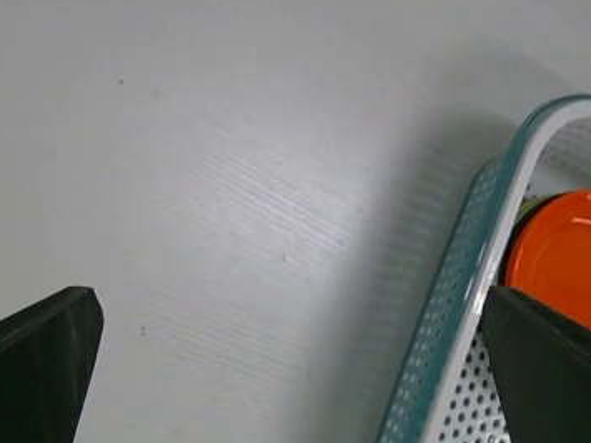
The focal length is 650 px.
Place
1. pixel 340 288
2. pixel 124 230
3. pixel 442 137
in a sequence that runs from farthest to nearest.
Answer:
pixel 442 137 > pixel 340 288 > pixel 124 230

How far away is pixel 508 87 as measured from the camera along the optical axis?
511 mm

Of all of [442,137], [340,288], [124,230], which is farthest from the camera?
[442,137]

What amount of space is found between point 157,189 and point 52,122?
0.071 meters

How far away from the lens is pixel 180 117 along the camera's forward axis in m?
0.411

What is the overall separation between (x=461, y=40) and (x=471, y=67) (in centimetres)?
2.2

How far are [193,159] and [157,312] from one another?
0.320 ft

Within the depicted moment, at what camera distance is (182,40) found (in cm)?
41.5

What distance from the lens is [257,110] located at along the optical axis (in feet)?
1.413

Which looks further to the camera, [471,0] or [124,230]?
[471,0]

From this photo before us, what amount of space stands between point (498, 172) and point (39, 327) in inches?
13.50

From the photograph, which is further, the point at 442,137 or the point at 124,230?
the point at 442,137

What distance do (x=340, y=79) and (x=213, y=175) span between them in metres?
0.115

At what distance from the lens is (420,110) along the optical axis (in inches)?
18.85

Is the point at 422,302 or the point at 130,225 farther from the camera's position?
the point at 422,302

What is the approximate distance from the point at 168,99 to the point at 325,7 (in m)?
0.132

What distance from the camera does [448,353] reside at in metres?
0.373

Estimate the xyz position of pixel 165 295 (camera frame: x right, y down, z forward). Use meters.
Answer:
(-0.079, 0.045, 0.401)

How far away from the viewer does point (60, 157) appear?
1.257 ft

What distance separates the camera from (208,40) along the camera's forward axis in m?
0.422

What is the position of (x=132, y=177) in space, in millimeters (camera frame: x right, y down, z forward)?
(-99, -27, 398)

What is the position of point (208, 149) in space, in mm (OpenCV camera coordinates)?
(-55, -46, 417)

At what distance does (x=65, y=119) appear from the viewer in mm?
386
